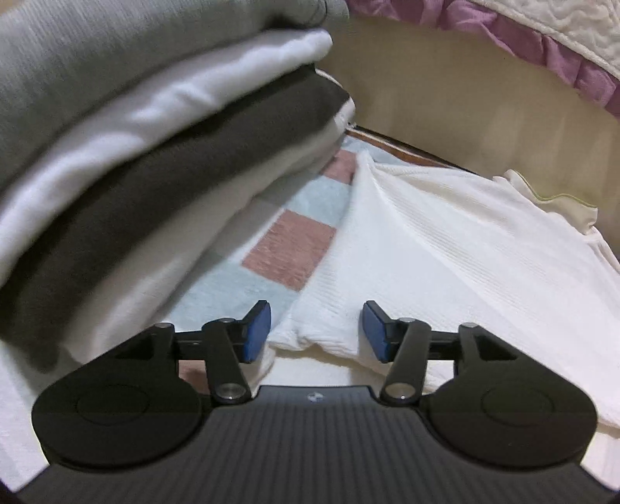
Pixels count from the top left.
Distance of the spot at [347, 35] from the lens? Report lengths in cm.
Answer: 28 centimetres
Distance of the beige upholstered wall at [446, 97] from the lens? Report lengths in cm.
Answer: 29 centimetres
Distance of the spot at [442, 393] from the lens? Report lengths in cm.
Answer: 6 centimetres
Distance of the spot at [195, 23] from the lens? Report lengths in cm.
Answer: 10 centimetres
